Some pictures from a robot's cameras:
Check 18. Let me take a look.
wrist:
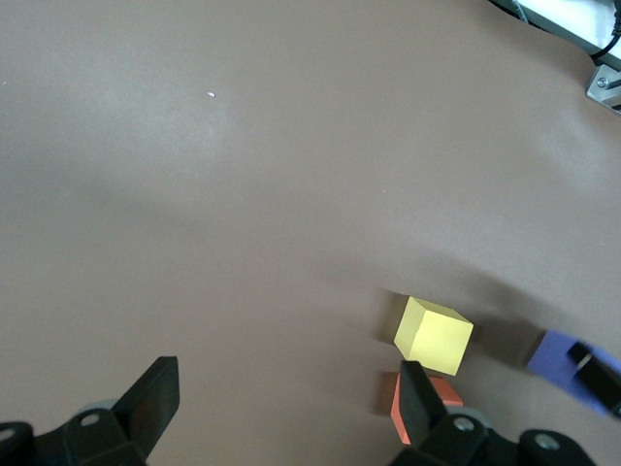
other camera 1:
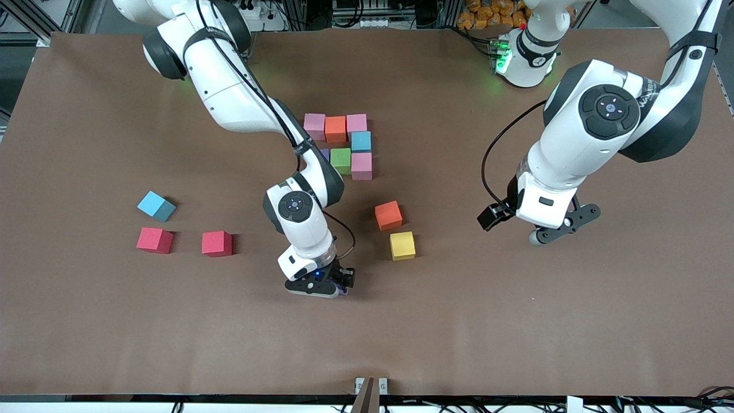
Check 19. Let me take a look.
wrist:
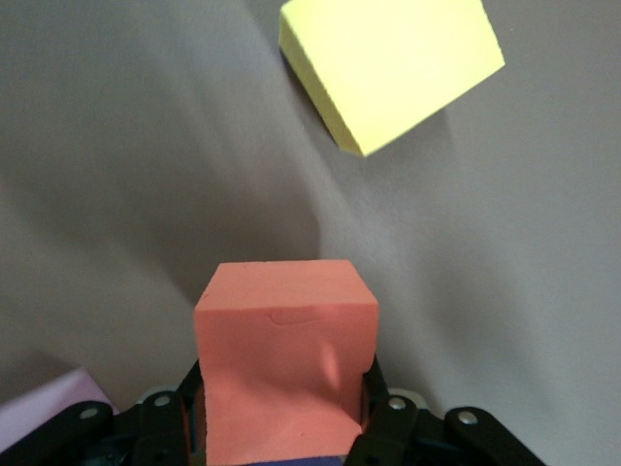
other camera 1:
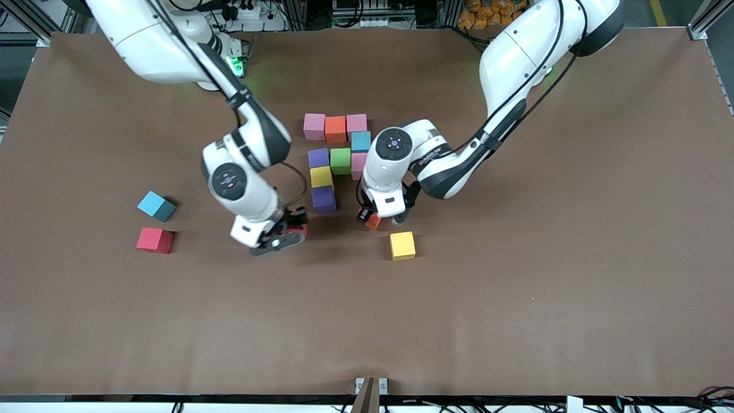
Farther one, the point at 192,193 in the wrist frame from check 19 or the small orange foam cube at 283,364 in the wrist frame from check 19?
the point at 192,193 in the wrist frame from check 19
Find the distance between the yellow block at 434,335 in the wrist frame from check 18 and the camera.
420 mm
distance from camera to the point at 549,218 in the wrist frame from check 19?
222 mm
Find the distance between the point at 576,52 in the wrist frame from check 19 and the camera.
198 mm
